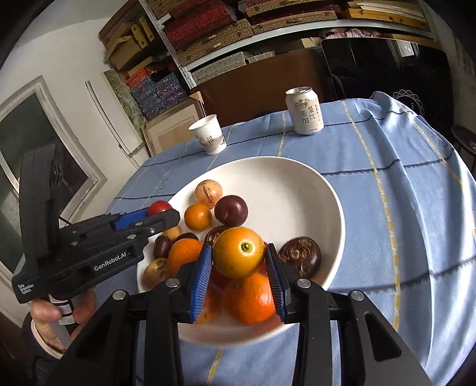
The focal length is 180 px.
For a two-finger grasp, how wide is the orange fruit near column 239, row 252, in mm? 33 millimetres
